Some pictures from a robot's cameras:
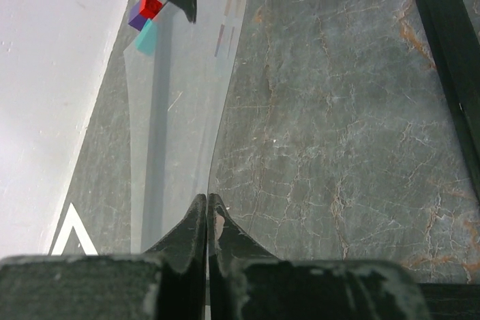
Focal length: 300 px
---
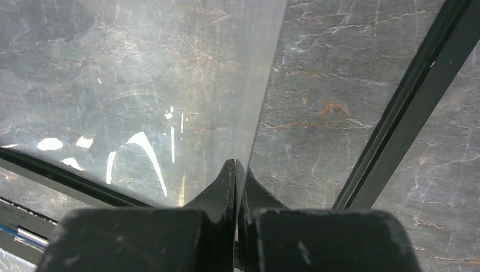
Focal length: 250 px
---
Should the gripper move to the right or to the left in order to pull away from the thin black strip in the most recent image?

Left

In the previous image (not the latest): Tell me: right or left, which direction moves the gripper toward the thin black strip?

Right

